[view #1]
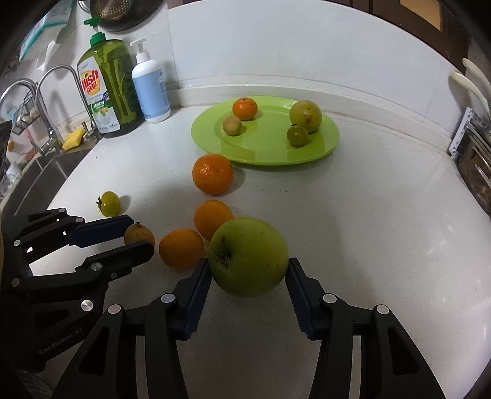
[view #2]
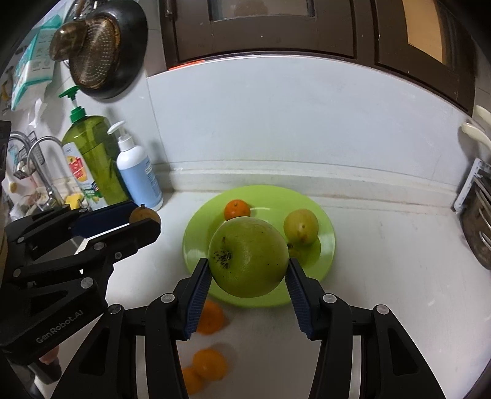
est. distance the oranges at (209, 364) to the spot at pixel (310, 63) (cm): 39.0
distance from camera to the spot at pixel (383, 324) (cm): 5.2
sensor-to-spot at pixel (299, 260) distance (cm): 23.1
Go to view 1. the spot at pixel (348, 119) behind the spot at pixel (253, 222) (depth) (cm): 20.6
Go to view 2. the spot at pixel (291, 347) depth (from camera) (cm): 16.6
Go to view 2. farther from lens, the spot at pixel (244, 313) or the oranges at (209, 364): spot at pixel (244, 313)
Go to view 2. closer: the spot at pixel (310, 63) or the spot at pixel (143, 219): spot at pixel (143, 219)
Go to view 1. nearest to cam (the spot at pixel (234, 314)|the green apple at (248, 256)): green apple at (248, 256)
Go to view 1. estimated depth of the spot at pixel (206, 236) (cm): 15.2
